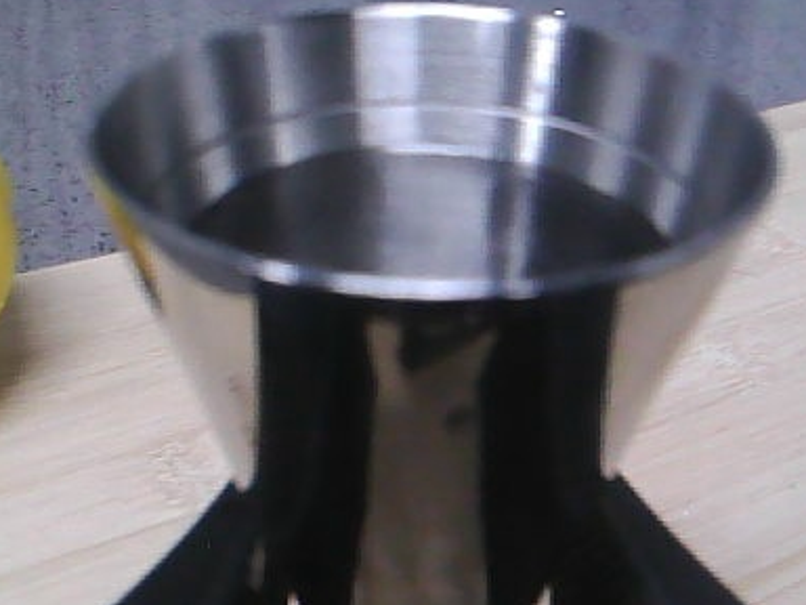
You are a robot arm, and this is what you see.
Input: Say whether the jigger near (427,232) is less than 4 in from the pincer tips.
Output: Yes.
